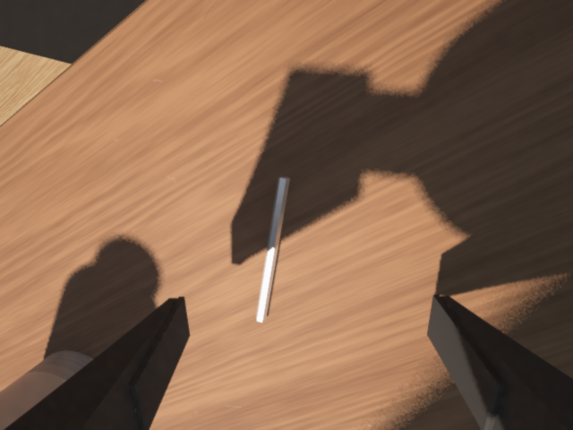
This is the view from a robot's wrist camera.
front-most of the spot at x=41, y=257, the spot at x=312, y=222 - The spot at x=312, y=222.
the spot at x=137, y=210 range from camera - 133 millimeters.
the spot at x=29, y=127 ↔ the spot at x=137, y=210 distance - 57 millimeters.
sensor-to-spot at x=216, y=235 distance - 129 millimeters.
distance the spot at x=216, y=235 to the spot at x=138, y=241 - 36 millimeters.
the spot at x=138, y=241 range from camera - 137 millimeters.
